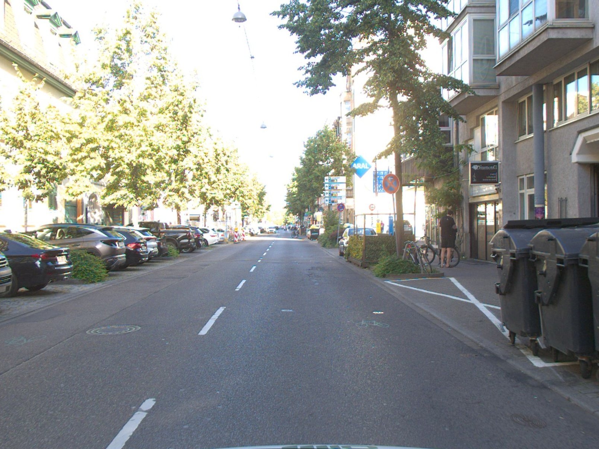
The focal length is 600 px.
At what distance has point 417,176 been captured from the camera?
2619 cm

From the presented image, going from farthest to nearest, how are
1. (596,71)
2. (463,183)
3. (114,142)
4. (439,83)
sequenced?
(114,142)
(463,183)
(439,83)
(596,71)

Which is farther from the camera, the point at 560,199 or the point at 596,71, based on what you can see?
the point at 560,199

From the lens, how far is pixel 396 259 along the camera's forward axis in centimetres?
1798

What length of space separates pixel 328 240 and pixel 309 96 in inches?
1029

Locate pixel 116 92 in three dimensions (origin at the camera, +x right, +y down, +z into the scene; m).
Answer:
(-9.59, -6.60, 31.56)

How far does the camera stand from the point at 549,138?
18.4 meters

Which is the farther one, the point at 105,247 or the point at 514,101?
the point at 514,101

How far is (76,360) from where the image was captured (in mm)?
7003

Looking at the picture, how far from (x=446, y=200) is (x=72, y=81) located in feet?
71.1

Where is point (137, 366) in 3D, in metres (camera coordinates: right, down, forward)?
(-1.76, 1.47, 6.56)

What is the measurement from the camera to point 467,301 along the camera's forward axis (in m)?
11.9

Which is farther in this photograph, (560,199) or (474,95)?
(474,95)

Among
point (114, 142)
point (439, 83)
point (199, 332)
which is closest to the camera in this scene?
point (199, 332)

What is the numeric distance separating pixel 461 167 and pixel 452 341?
60.6ft

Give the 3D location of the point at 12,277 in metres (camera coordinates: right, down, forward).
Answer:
(-5.49, 0.97, 11.58)

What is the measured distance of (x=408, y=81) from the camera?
16662mm

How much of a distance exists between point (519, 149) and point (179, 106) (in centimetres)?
1579

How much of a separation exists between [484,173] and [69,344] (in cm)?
1650

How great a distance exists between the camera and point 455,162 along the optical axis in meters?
24.9

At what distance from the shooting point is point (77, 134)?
28.1 m

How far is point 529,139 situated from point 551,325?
14.6 m

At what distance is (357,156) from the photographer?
52683 millimetres
